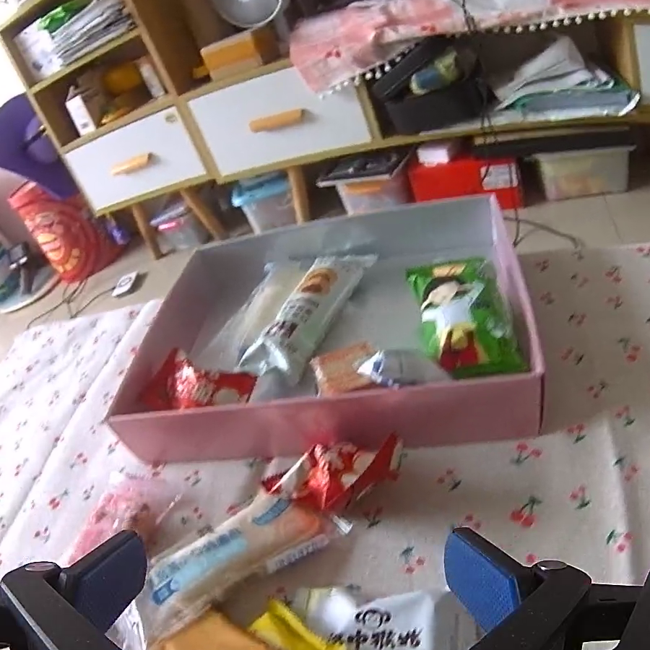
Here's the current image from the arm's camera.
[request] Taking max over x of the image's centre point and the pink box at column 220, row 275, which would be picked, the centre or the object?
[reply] the centre
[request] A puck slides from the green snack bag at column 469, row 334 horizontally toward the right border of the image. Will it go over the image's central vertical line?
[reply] no
